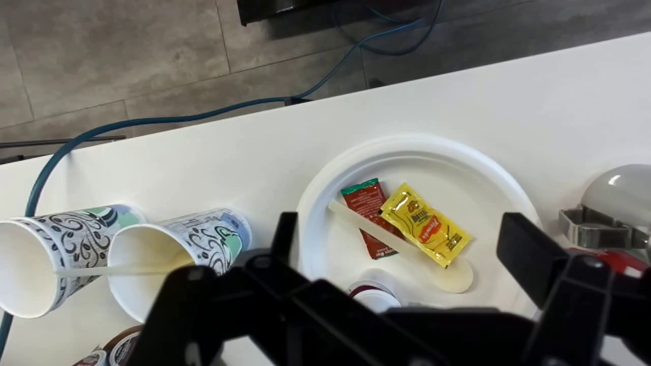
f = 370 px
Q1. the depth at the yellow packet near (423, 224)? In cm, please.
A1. About 33.5 cm

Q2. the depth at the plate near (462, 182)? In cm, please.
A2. About 32.6 cm

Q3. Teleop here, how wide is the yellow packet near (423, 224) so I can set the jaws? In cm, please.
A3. About 3.6 cm

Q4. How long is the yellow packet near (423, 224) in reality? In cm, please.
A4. About 7.8 cm

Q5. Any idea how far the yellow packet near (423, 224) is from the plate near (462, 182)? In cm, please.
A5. About 5.0 cm

